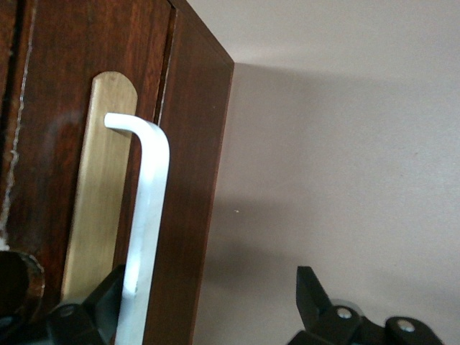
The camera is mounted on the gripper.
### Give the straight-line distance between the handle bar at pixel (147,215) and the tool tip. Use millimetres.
67 mm

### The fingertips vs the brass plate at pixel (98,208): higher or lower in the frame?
Lower

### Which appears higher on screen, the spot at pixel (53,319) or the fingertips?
The fingertips

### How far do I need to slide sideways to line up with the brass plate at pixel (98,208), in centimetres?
Left by 5.6 cm

